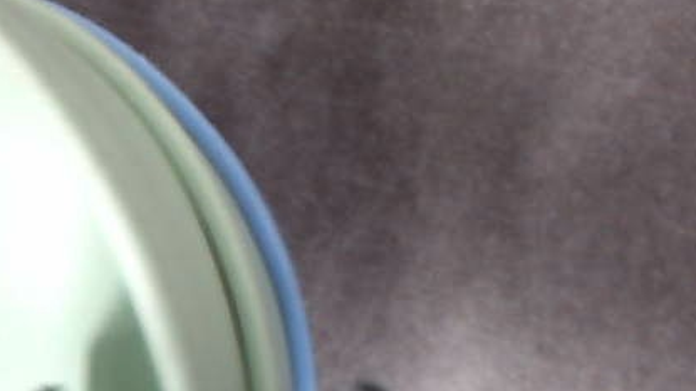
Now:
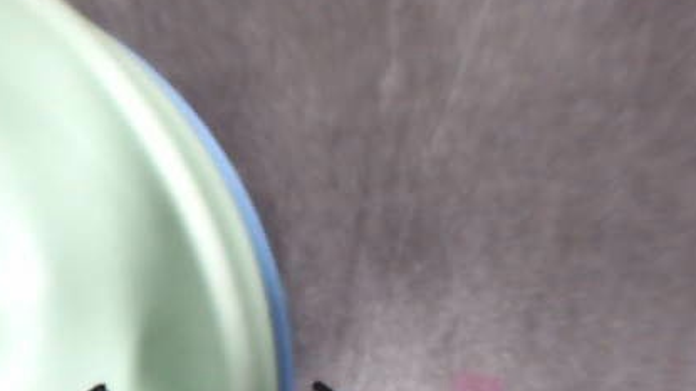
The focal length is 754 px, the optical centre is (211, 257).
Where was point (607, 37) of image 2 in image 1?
out of view
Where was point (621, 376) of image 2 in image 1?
out of view
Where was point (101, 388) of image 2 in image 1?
on the gripper
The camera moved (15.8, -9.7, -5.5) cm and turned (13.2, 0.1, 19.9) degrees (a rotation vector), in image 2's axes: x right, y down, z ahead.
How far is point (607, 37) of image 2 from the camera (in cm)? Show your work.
In image 1: out of view, so can't triangulate
Depth by eye ≈ 15.4 cm
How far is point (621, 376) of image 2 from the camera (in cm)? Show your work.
In image 1: out of view, so can't triangulate
Depth by eye ≈ 15.5 cm
